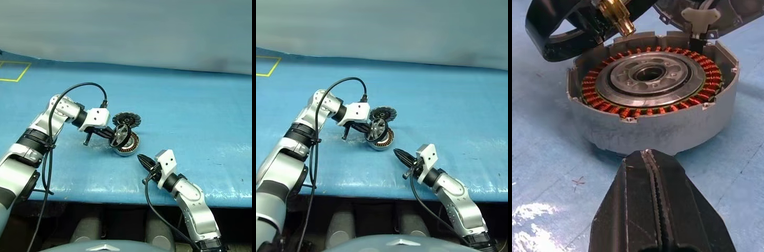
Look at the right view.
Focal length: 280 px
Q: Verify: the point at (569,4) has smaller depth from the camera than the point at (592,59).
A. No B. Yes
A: B
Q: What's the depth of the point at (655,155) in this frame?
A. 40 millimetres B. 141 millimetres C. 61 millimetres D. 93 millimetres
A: D
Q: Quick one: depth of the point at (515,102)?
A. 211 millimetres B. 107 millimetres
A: A
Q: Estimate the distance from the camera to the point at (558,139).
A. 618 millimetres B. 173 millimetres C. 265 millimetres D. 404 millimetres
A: B
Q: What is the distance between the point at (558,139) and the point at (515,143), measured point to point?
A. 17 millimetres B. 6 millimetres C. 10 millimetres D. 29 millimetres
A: D
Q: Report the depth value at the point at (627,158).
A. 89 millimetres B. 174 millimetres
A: A
